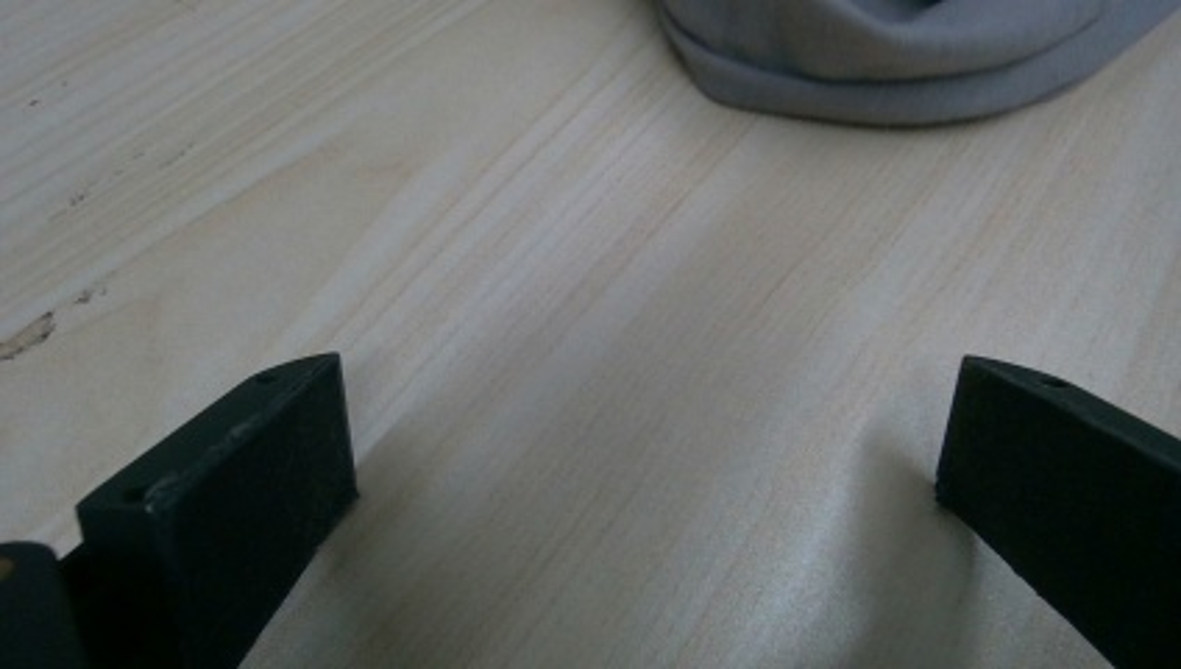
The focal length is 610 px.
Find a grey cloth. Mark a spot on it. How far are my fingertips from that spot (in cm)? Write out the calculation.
Where the fingertips would meet: pixel (645, 369), depth ≈ 11.2 cm
Grey cloth: pixel (853, 62), depth ≈ 12.2 cm
Forward = object depth − fingertip depth = 12.2 − 11.2 = 1.0 cm
Right of the fingertips ≈ 4.3 cm
Down from the fingertips ≈ -6.2 cm
Distance = √(forward² + right² + down²) = √(1.0² + 4.3² + (-6.2)²) = 7.6 cm
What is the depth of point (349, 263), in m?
0.115
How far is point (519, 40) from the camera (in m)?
0.144
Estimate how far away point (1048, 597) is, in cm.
6.8
